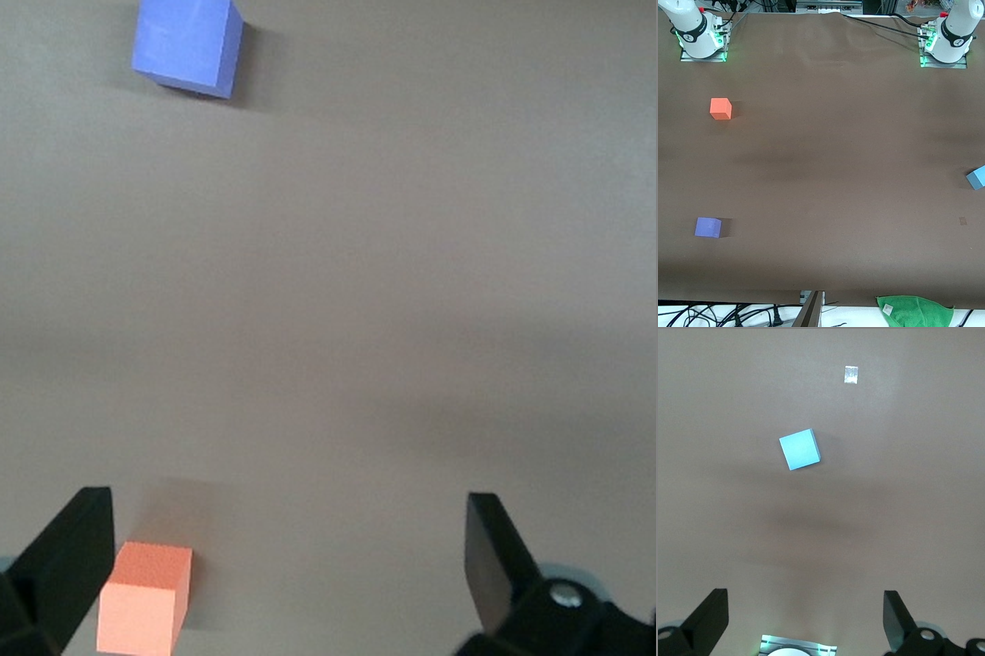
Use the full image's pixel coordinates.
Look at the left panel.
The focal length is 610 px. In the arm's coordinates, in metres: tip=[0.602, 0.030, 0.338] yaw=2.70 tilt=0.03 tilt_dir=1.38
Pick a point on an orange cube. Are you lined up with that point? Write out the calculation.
Orange cube: at (144, 597)
Going straight down, the gripper lands at: (315, 298)
Gap right in the picture: about -0.140 m
Gap up in the picture: about -0.232 m
Picture right, in the arm's axes = (cos(yaw), sin(yaw)) = (cos(2.70), sin(2.70)) = (-0.904, 0.427)
Picture up, in the arm's axes = (-sin(yaw), cos(yaw)) = (-0.427, -0.904)
Move = gap right * picture right + gap up * picture up = -0.140 * (-0.904, 0.427) + (-0.232) * (-0.427, -0.904) = (0.226, 0.150) m
Goal = tip + move = (0.602, 0.030) + (0.226, 0.150) = (0.828, 0.180) m
Distance to move = sqrt(0.226^2 + 0.150^2) = 0.271 m
Lined up (within 0.02 m)? 0.271 >= 0.02, so no
